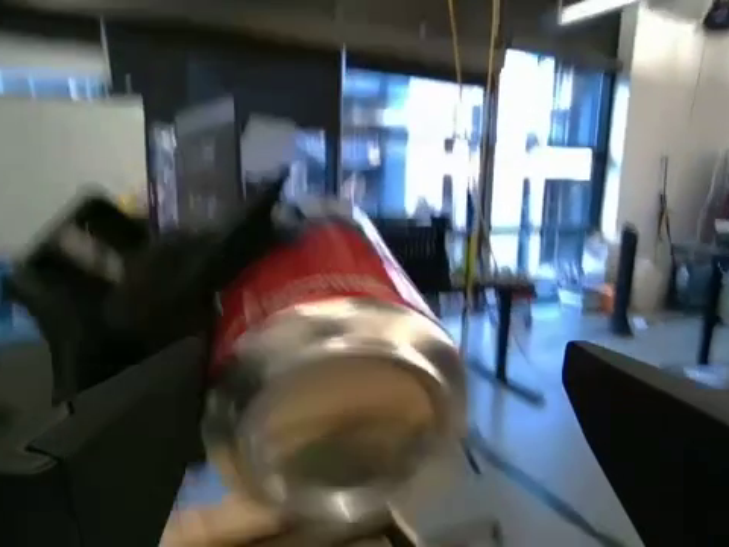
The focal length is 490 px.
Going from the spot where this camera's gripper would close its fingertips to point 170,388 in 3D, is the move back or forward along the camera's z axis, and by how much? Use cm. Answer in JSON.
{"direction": "back", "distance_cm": 2.5}

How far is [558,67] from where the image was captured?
4143 mm

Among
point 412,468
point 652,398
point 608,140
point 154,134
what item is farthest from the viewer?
point 608,140

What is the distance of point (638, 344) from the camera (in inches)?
158.22

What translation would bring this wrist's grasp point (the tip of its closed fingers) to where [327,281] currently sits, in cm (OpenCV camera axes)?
(-1.7, -1.6, 1.0)

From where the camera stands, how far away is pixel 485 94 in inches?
153.88

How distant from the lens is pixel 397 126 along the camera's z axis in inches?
143.78

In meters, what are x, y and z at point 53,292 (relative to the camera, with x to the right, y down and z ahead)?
(-0.112, 0.007, 0.173)

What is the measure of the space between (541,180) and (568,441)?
243.6cm

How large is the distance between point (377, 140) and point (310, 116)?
0.53 m

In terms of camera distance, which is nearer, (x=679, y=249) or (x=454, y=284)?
(x=454, y=284)

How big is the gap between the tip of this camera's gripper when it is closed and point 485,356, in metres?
3.75

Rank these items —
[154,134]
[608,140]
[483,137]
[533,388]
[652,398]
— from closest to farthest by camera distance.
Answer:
[652,398]
[154,134]
[533,388]
[483,137]
[608,140]

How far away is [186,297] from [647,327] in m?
5.01

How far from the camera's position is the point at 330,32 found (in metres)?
3.28

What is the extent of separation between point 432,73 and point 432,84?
0.246 feet

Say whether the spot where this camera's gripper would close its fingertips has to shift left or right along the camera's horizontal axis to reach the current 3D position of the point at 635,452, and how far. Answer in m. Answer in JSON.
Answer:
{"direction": "right", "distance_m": 0.039}

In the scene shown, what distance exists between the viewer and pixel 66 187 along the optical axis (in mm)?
2676

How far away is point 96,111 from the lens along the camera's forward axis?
2.69 metres

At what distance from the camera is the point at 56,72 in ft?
8.87

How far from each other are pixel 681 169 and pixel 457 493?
3.85 m

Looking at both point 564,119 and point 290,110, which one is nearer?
point 290,110

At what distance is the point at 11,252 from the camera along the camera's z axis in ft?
8.58

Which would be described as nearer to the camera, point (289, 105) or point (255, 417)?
point (255, 417)

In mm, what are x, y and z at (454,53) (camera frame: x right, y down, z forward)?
(682, -1662, 3733)

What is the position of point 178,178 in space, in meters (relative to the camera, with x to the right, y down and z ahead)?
(-0.481, -0.245, 1.256)

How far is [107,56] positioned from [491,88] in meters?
2.74
